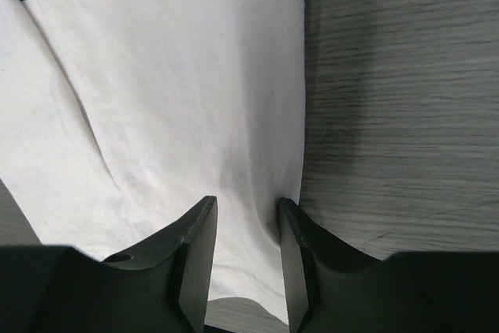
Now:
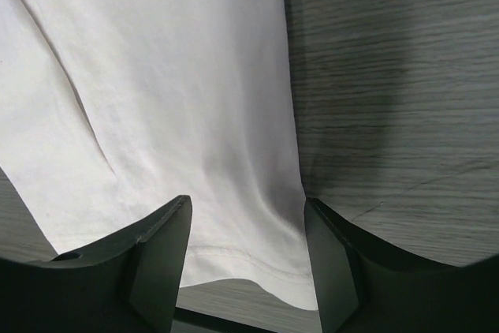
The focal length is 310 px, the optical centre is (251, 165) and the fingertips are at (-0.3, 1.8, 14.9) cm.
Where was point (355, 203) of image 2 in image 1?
[366, 228]
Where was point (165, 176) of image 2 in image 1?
[172, 196]
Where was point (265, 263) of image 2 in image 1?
[270, 288]
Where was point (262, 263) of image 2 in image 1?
[267, 287]
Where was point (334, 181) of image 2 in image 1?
[346, 207]
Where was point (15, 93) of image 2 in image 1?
[17, 102]
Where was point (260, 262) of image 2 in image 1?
[265, 286]
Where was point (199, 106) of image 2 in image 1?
[211, 132]
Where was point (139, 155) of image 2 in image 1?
[147, 174]
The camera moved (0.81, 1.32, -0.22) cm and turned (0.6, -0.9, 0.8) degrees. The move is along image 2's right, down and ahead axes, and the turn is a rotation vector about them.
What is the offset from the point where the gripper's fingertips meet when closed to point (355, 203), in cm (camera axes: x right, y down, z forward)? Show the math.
Same point in image 1: (366, 228)
Lens distortion: small
With the camera's turn undone = (366, 228) rotated by (-0.6, 0.9, -0.8) degrees = (373, 230)
Parallax in y = 230 - 203 = 27 px
Pixels from centre = 230 - 165 = 65 px
Depth = (focal length · move down - pixels from centre · move ahead) / parallax = (310 · 1.32 - 65 · (-0.22)) / 27 = (409.2 - (-14.3)) / 27 = 423.5 / 27 = 15.7 cm
Right of the camera = (x - centre x) · depth / focal length = (355 - 251) · 15.7 / 310 = 5.3 cm
Down from the camera = (y - centre y) · depth / focal length = (203 - 165) · 15.7 / 310 = 1.9 cm
From the fingertips = (right, down, depth) - fingertips = (5.3, 1.9, 15.7) - (-0.3, 1.8, 14.9) = (5.6, 0.1, 0.8) cm
Would the fingertips close on that exact spot? no
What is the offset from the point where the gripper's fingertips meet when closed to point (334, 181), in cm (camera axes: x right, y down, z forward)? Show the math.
Same point in image 1: (346, 207)
Lens distortion: small
With the camera's turn undone = (346, 207) rotated by (-0.6, 0.9, -0.8) degrees = (352, 209)
Parallax in y = 209 - 181 = 28 px
Pixels from centre = 209 - 165 = 44 px
Depth = (focal length · move down - pixels from centre · move ahead) / parallax = (310 · 1.32 - 44 · (-0.22)) / 28 = (409.2 - (-9.68)) / 28 = 418.88 / 28 = 15.0 cm
Right of the camera = (x - centre x) · depth / focal length = (334 - 251) · 15.0 / 310 = 4.0 cm
Down from the camera = (y - centre y) · depth / focal length = (181 - 165) · 15.0 / 310 = 0.8 cm
From the fingertips = (right, down, depth) - fingertips = (4.0, 0.8, 15.0) - (-0.3, 1.8, 14.9) = (4.3, -1.0, 0.1) cm
Would the fingertips close on that exact spot? maybe
